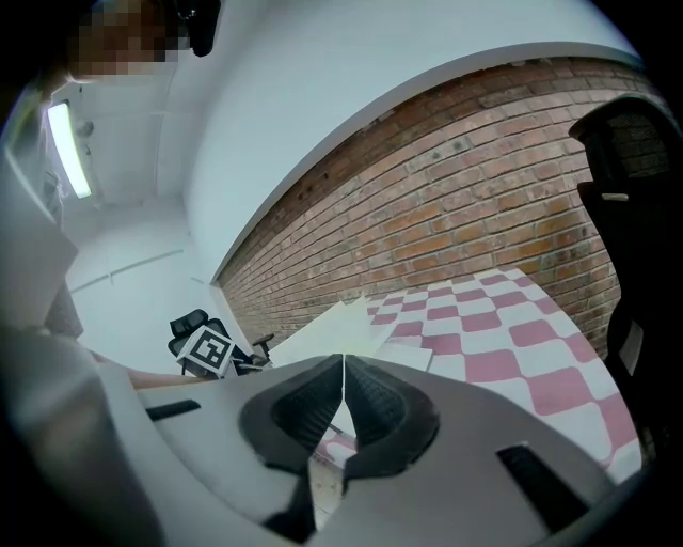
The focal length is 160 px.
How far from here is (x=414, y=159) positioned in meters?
0.49

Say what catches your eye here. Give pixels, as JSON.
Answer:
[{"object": "notebook", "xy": [331, 327]}]

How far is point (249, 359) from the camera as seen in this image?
47.24 inches

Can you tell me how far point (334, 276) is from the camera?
0.86m

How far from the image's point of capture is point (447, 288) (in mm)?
500

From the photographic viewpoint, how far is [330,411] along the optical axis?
0.08 m

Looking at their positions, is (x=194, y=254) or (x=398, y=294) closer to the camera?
(x=398, y=294)

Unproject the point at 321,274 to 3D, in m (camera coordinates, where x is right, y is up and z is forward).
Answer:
(-0.122, -0.003, 0.902)

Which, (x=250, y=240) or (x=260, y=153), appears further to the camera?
(x=250, y=240)

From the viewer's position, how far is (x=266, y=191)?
2.485 feet

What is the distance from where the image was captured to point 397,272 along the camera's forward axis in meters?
0.66

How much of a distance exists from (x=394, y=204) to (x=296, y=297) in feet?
2.85

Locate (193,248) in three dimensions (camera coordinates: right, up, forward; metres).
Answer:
(-2.443, 0.409, 2.067)

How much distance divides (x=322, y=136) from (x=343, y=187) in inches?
9.08

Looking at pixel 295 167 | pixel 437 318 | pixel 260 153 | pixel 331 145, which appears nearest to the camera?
pixel 437 318

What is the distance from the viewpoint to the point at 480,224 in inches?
17.36

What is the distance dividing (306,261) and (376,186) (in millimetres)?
561

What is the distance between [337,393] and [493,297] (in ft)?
1.52
